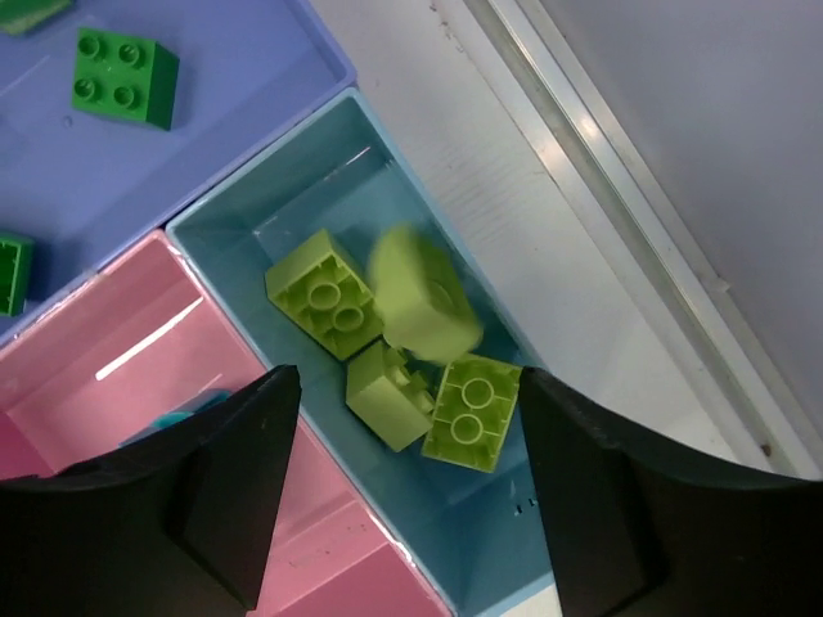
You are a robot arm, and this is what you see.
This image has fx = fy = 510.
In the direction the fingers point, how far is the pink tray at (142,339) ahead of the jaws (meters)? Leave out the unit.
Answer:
0.056
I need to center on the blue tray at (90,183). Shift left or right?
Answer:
left
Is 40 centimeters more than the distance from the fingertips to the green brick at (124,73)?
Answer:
Yes
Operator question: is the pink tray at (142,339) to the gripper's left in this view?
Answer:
Yes
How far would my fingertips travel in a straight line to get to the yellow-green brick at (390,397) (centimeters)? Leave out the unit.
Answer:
4.9
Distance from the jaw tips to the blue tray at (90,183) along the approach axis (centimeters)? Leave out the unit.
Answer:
10.4
